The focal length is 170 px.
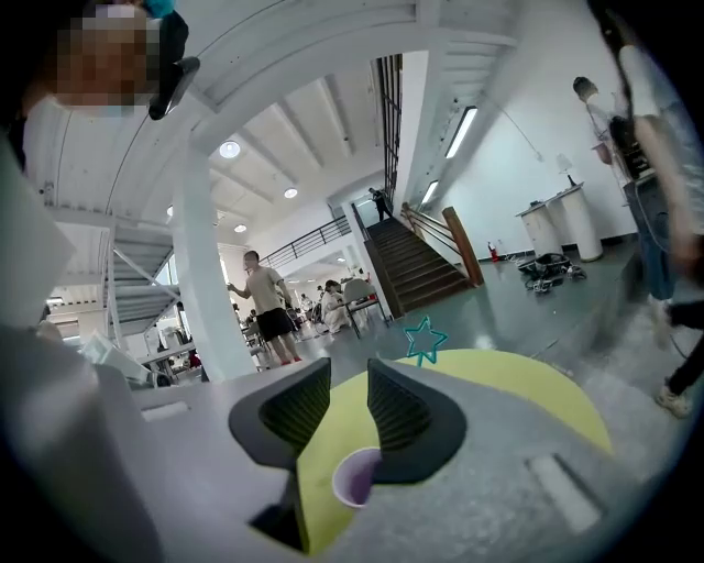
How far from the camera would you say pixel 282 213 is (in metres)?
6.873

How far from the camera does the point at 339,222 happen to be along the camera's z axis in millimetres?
6723

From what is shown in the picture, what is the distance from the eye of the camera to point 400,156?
104.57 inches

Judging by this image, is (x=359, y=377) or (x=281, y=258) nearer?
(x=359, y=377)

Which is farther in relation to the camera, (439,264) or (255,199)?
(255,199)

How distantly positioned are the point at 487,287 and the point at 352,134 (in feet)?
21.830

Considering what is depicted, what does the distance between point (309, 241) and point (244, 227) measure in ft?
10.308

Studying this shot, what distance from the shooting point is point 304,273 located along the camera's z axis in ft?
22.861

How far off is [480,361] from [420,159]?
10.536 feet

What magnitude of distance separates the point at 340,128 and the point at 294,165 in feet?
7.552

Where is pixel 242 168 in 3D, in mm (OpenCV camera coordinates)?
(-3758, -3781, 4535)

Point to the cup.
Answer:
(354, 478)

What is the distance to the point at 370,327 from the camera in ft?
8.111

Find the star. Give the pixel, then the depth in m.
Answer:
(424, 342), 1.356 m

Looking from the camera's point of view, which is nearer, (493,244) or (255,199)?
(493,244)

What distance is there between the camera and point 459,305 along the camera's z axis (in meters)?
1.771

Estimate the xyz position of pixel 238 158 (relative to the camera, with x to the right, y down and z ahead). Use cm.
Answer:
(-365.8, -385.8, 407.5)

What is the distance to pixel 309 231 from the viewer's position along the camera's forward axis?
266.32 inches

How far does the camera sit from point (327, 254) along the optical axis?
6513 mm
